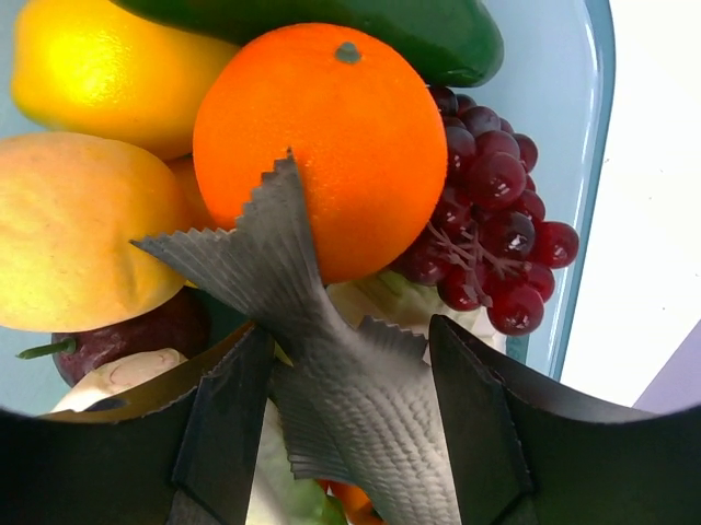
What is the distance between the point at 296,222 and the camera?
10.2cm

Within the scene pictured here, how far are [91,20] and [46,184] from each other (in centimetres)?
5.2

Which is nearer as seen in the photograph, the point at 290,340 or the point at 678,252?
the point at 290,340

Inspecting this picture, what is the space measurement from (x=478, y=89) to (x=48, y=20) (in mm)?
173

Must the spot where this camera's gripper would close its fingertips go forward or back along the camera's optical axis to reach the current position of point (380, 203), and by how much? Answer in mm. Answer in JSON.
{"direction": "back", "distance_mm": 42}

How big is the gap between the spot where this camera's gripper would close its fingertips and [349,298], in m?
0.035

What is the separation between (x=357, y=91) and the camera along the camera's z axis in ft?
0.336

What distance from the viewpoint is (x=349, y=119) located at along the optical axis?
10.1 cm

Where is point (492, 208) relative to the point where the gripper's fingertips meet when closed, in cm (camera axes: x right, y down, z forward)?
(5.2, -4.1, 0.8)

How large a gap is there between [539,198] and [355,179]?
114 millimetres

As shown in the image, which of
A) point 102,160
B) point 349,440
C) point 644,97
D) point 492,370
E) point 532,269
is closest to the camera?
point 492,370

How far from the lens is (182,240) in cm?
10.3

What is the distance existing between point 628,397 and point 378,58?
16.70 inches

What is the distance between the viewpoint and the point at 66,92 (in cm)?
12.8

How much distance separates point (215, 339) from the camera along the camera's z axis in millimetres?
201

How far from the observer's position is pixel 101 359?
0.155m

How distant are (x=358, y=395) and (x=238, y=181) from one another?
0.235 ft

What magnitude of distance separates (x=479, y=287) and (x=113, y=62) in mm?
140

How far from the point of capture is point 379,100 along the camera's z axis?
0.341 ft

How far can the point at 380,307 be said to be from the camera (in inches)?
7.32

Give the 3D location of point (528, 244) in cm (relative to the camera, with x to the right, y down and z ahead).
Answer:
(6.6, -0.9, 16.3)

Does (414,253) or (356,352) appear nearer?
(356,352)

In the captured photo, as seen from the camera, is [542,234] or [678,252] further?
[678,252]

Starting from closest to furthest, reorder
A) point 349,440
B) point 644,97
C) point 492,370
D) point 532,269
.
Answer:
point 492,370, point 349,440, point 532,269, point 644,97

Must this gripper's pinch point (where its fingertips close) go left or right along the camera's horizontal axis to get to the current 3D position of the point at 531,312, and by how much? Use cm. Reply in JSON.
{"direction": "right", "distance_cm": 6.5}

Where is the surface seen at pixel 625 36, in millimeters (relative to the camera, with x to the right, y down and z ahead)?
(173, -148, 271)

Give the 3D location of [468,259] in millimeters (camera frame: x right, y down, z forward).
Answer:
(42, -3, 158)
